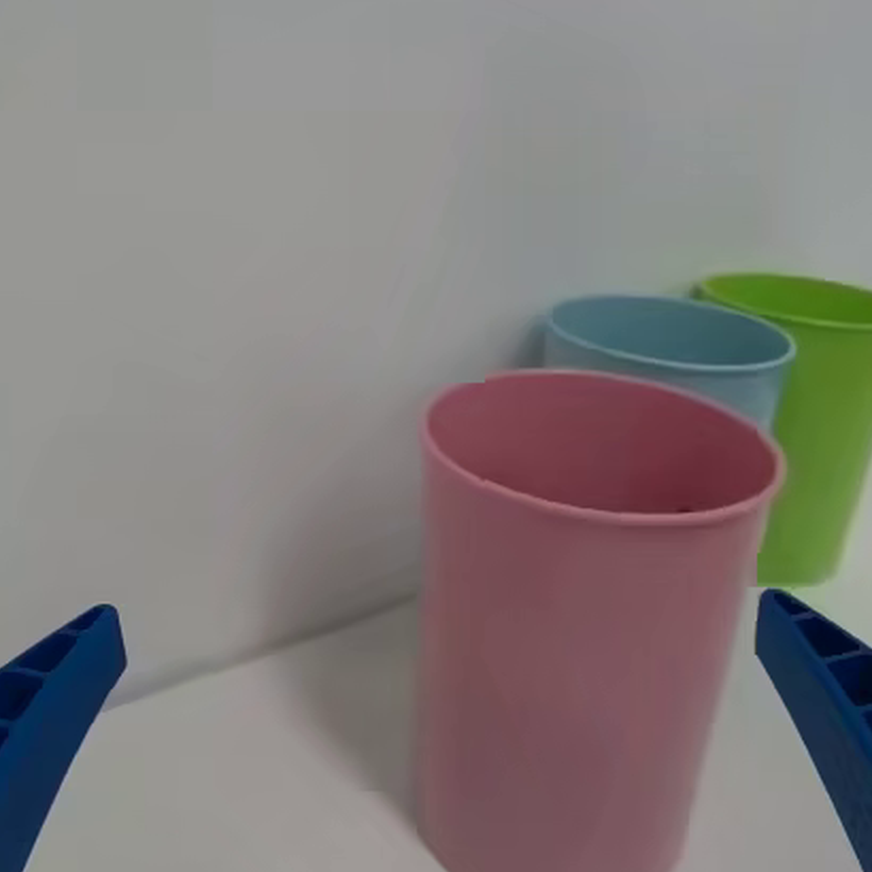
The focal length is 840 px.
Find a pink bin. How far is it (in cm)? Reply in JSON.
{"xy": [577, 662], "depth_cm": 33.8}
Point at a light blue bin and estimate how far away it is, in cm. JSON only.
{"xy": [654, 339], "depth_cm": 64.0}
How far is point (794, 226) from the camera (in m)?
0.753
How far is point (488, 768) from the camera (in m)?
0.375
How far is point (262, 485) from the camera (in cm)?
52.4
